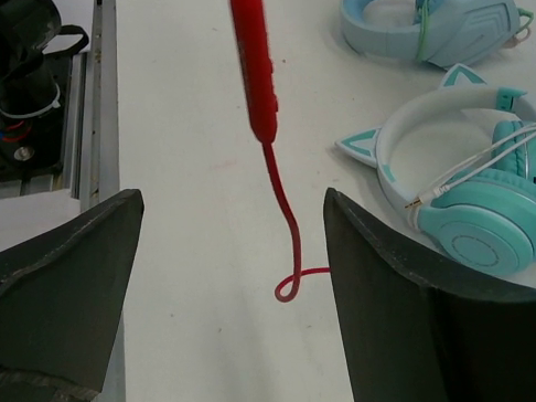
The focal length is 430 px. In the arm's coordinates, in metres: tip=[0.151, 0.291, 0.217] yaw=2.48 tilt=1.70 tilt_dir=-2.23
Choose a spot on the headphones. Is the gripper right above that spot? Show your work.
Headphones: at (468, 13)
Spot straight below the gripper: (236, 394)
Error right in the image ≈ 0.242 m
Error up in the image ≈ 0.348 m
Image right, in the arm's axes = (cos(yaw), sin(yaw)) = (cos(2.48), sin(2.48)) = (-0.789, 0.614)
Image up, in the arm's axes = (-sin(yaw), cos(yaw)) = (-0.614, -0.789)
Move = error right × image right + error up × image up = 0.242 × (-0.789, 0.614) + 0.348 × (-0.614, -0.789) = (-0.405, -0.126) m
Goal = tip + move = (0.151, 0.291) + (-0.405, -0.126) = (-0.254, 0.165) m
Length of the move = √((-0.405)² + (-0.126)²) = 0.424 m
Lined up (within 0.02 m)? 0.424 ≥ 0.02, so no
